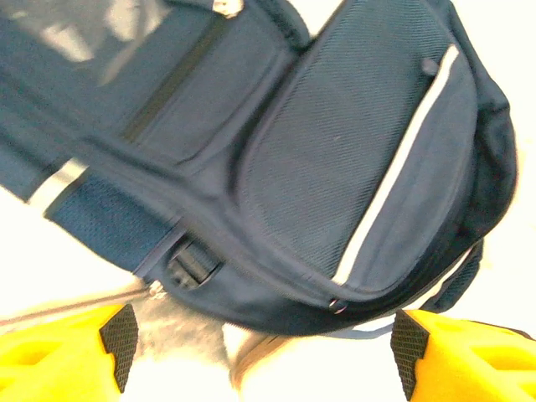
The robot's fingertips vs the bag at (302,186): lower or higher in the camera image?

lower

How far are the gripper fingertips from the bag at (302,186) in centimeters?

approximately 13.1 centimeters

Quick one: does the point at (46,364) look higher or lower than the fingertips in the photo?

lower

